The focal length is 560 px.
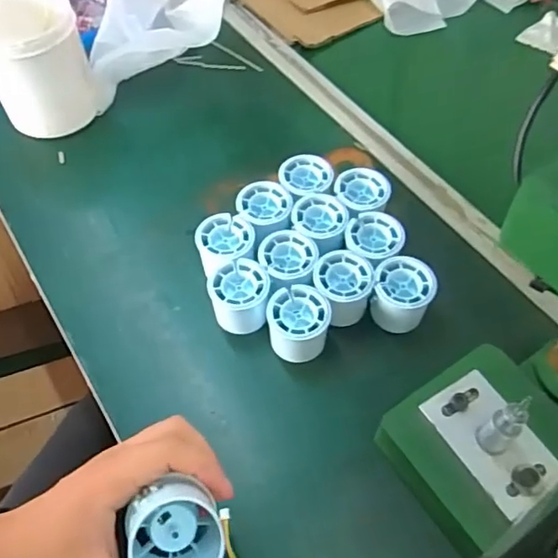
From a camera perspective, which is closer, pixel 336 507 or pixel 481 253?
pixel 336 507

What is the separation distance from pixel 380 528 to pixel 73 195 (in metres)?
0.477

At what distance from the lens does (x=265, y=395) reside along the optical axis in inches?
20.06

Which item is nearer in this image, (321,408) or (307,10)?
(321,408)

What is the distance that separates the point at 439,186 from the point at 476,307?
6.10 inches

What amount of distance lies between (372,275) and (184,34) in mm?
441

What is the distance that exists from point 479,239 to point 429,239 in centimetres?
5.2

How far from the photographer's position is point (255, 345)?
0.533 meters

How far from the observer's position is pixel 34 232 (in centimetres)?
61.4

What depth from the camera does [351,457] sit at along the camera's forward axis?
0.482m

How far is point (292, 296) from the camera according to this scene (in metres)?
0.504

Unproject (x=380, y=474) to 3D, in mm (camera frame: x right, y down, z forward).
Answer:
(85, 164, 471)

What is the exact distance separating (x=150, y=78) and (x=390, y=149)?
13.37 inches

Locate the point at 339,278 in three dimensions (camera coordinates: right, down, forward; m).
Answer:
(0.056, 0.000, 0.523)

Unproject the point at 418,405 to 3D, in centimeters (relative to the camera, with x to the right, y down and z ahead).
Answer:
(11.0, 10.0, 44.2)

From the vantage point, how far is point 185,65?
765 millimetres

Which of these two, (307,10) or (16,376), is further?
(16,376)

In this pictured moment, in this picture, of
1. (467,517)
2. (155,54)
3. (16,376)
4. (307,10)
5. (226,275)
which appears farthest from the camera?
(16,376)

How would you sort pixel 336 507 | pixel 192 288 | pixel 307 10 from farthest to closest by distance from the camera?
pixel 307 10 → pixel 192 288 → pixel 336 507

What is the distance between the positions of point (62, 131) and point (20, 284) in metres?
0.479

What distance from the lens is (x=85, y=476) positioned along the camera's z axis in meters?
0.336

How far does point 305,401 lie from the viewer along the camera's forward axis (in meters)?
0.506

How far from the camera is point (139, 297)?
567mm
